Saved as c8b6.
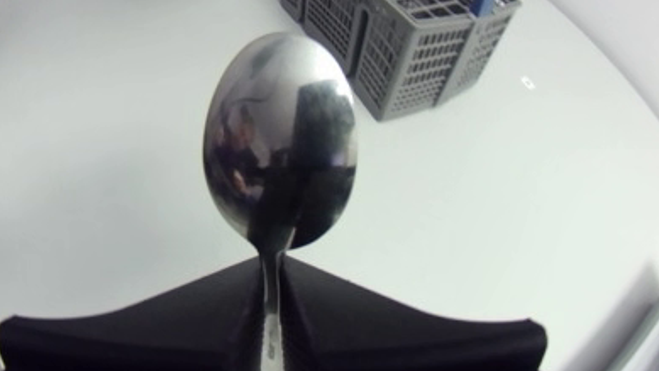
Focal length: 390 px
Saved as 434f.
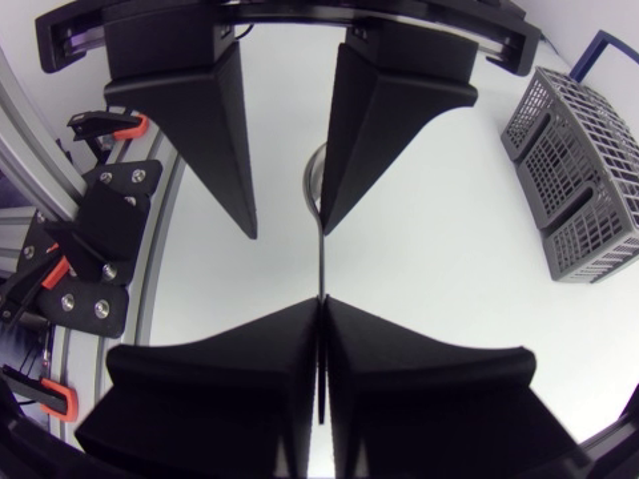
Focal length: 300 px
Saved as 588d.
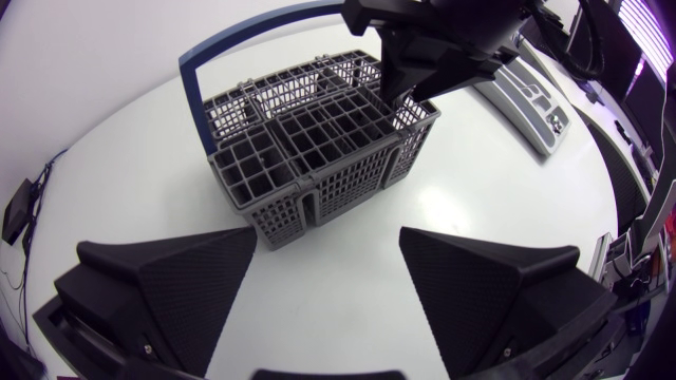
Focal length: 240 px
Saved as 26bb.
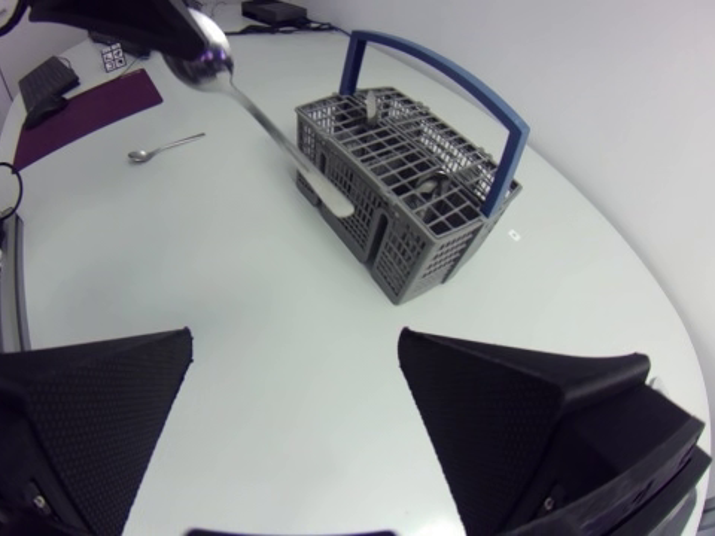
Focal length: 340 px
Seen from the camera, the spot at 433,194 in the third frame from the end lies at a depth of 28.7 centimeters.
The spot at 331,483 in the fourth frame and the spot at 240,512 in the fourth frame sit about 8.2 centimeters from each other.
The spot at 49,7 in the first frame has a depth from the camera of 39.1 centimeters.
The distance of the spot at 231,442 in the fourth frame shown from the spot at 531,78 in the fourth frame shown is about 75.2 centimeters.
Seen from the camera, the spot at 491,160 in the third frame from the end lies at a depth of 31.6 centimeters.
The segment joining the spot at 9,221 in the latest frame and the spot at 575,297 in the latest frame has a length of 80.6 centimeters.
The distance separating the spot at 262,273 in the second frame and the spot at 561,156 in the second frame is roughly 31.3 centimeters.
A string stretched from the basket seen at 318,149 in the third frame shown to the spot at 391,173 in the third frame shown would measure 11.7 centimeters.
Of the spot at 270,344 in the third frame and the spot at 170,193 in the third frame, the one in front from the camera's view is the spot at 270,344 in the third frame.
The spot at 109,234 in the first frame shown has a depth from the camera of 26.5 centimeters.
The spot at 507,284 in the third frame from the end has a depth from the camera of 24.4 centimeters.
